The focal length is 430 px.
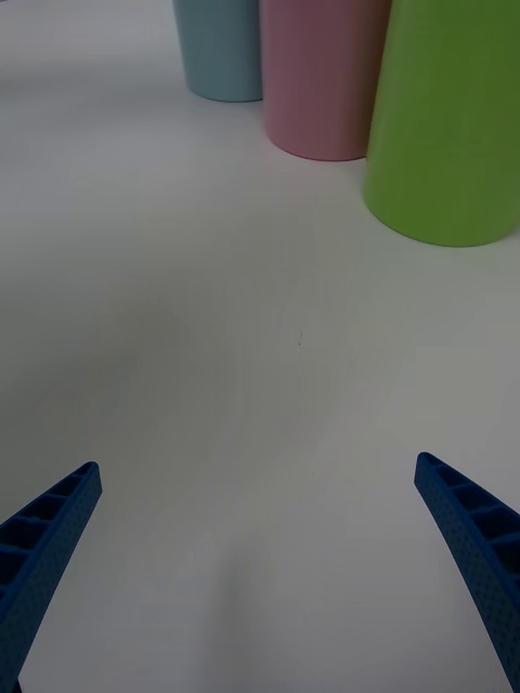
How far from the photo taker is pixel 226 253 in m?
0.374

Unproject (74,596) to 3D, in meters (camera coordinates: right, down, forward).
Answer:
(-0.096, 0.130, 0.222)

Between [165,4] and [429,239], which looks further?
[165,4]

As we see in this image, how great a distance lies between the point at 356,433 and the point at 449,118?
227 millimetres

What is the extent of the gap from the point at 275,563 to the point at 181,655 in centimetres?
6.3

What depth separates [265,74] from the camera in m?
0.433

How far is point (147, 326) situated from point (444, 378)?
0.219 metres

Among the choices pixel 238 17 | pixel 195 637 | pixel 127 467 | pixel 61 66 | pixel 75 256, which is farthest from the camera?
pixel 61 66

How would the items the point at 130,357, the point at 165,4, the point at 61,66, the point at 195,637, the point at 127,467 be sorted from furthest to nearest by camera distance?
the point at 165,4 → the point at 61,66 → the point at 130,357 → the point at 127,467 → the point at 195,637

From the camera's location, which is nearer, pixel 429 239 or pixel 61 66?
pixel 429 239

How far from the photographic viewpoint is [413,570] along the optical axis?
0.228m

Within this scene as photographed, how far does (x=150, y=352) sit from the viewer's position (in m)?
0.311

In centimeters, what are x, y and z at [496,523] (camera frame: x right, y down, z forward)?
(7.0, 5.0, 12.2)

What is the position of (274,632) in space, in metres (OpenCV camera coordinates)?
(0.010, 0.142, 0.212)

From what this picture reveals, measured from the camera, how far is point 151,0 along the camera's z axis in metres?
0.826

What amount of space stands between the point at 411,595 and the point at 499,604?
0.140m

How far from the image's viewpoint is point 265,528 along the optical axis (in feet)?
0.793

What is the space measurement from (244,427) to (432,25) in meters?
0.283

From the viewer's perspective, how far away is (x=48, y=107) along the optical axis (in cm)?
54.7

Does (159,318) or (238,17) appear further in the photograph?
(238,17)

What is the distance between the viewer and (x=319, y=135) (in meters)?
0.440

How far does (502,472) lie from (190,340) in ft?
0.733

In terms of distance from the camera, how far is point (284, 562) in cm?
23.1
